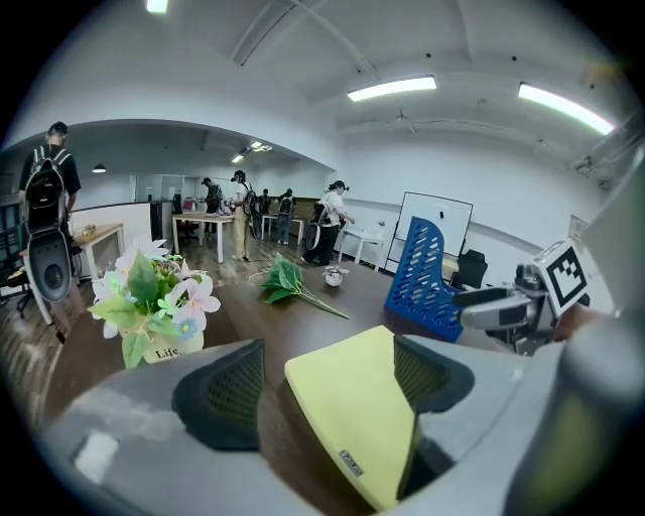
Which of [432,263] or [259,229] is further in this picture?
[259,229]

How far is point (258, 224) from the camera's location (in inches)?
96.59

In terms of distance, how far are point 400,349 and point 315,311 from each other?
1.145ft

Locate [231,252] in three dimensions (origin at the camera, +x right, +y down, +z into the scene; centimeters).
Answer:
(-194.3, -21.7, 276.4)

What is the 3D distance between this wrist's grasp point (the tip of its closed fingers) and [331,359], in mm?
155

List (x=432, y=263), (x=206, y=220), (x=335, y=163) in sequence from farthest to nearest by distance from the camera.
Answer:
(x=335, y=163) → (x=206, y=220) → (x=432, y=263)

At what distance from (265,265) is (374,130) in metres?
3.591

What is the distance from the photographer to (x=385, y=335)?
301 mm

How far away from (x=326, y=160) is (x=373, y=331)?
359.5 cm

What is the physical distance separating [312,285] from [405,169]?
307.8cm

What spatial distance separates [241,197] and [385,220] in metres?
2.703

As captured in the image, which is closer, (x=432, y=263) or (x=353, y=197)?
(x=432, y=263)

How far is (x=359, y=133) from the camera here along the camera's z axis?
113.46 inches

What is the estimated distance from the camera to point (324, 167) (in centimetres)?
327.3

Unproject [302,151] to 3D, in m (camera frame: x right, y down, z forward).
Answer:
(-0.482, -2.166, 2.541)

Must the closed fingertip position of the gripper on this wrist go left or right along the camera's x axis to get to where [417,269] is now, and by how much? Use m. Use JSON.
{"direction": "right", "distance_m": 0.257}

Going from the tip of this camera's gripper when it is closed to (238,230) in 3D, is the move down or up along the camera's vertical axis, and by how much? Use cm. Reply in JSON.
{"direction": "up", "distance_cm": 60.5}

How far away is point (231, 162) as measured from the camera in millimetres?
4550

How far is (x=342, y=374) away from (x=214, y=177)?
6.716 meters

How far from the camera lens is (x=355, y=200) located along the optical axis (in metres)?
3.309

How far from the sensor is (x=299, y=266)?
8.955 feet

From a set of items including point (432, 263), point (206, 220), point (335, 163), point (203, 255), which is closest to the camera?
point (432, 263)

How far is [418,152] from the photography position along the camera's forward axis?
2215 mm

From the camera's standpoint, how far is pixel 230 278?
185.1 centimetres

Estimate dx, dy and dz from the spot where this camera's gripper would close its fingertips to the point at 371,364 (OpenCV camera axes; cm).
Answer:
(6.5, 11.6, 11.3)

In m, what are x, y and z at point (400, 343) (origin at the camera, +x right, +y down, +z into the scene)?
(0.045, 0.049, 0.082)

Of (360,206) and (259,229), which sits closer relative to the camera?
(259,229)
